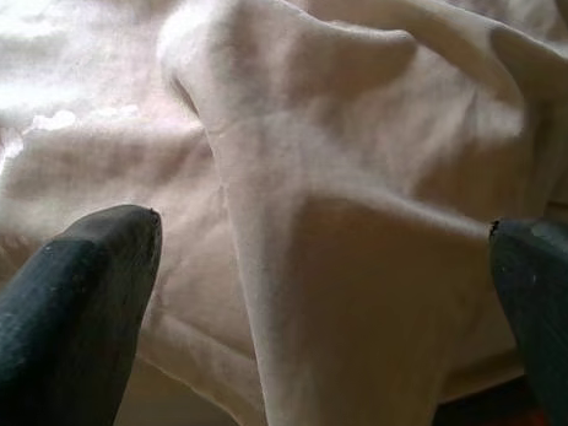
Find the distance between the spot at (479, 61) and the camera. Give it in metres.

It's 0.172 m away.

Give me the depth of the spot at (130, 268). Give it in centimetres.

It's roughly 8.6 cm from the lens.

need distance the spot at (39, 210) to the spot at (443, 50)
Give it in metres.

It comes to 0.152 m.

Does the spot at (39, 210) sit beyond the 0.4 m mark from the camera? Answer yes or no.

no

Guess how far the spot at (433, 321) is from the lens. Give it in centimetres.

It's 15.9 cm away.

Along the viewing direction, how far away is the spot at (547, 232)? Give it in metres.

0.081 m.

